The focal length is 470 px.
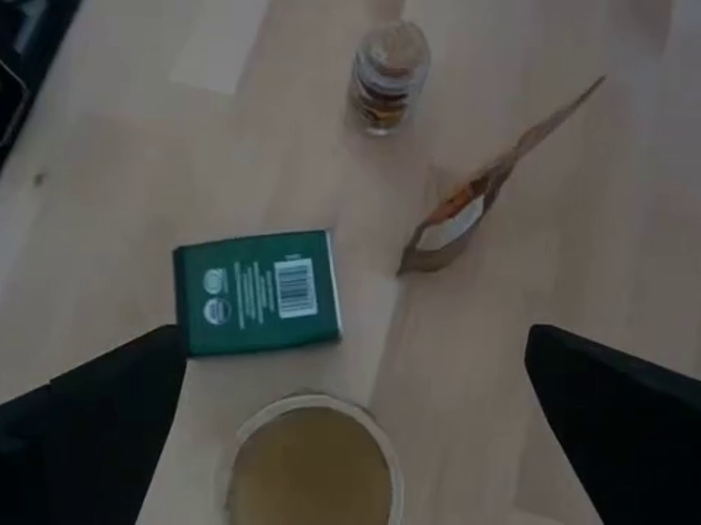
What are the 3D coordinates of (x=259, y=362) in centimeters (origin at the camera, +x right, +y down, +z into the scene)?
(-5.0, 5.5, 25.7)

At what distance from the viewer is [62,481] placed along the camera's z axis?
60 millimetres

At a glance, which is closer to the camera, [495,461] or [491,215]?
[495,461]

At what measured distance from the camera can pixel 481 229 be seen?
28.8 centimetres

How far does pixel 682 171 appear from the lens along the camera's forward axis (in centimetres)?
31.0

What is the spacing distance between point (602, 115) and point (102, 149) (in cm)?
31.3

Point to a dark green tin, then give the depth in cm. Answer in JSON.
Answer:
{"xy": [257, 292], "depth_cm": 23.7}

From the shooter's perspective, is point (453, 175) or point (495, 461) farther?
point (453, 175)

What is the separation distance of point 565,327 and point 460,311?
61 millimetres

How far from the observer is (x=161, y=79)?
29.0 centimetres

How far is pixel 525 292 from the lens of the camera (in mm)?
281

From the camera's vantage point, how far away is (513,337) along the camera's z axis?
0.274 m

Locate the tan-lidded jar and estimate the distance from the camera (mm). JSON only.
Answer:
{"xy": [310, 467], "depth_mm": 151}

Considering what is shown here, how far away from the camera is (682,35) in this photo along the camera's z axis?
13.14 inches

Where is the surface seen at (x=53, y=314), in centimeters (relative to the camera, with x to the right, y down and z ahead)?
(-16.6, 2.9, 25.0)

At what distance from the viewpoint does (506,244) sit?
0.287 m

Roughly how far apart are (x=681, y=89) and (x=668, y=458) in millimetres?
333

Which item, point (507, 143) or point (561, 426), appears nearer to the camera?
point (561, 426)

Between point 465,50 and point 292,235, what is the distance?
0.178 meters
